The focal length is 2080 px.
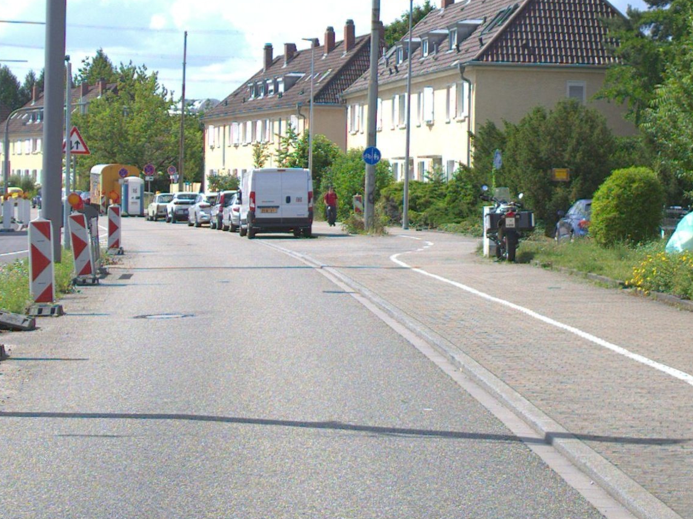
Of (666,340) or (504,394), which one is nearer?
(504,394)

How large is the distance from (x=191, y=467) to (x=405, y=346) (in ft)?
28.5

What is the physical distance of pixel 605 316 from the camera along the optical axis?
79.3 ft

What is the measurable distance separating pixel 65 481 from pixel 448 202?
6315cm

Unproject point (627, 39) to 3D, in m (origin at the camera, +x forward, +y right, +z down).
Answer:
(77.80, 10.53, -8.21)

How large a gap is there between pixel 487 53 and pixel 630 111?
577 centimetres

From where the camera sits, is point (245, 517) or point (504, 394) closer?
point (245, 517)

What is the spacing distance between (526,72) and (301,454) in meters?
65.7

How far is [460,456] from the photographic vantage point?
11979mm

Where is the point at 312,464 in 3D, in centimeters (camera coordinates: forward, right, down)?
(1132, -18, 111)

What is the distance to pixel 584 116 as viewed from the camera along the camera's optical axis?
6631 centimetres

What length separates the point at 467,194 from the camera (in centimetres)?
7353

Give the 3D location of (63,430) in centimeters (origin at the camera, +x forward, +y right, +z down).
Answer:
(1300, -177, 107)

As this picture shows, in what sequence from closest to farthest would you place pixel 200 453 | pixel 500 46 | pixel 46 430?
pixel 200 453
pixel 46 430
pixel 500 46

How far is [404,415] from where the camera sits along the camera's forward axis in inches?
551

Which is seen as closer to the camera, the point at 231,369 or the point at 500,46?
the point at 231,369

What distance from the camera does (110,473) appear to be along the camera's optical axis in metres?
10.8

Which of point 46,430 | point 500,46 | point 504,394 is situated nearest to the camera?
point 46,430

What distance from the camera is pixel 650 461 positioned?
11750mm

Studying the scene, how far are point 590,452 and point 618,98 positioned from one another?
66.3m

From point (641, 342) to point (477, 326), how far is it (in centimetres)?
240

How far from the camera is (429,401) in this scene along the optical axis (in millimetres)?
14932

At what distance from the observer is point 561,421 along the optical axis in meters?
13.5
